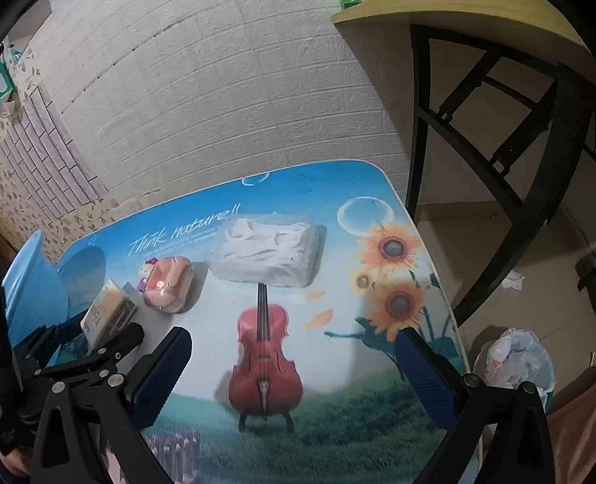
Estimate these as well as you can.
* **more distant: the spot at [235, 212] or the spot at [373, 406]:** the spot at [235, 212]
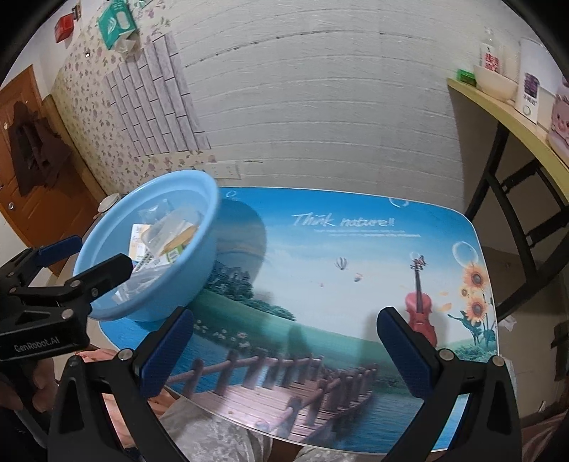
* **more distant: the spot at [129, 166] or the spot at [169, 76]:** the spot at [129, 166]
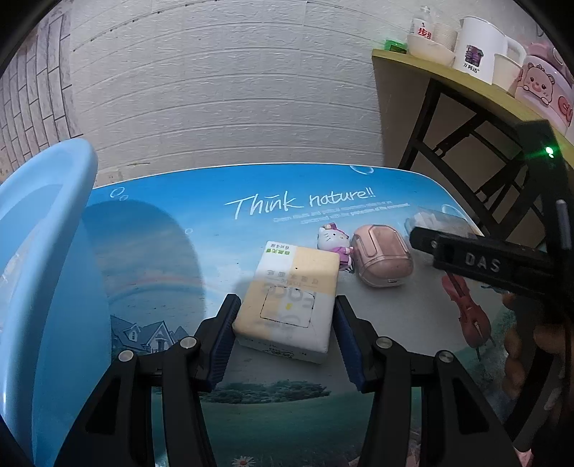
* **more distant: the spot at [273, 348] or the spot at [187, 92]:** the spot at [187, 92]
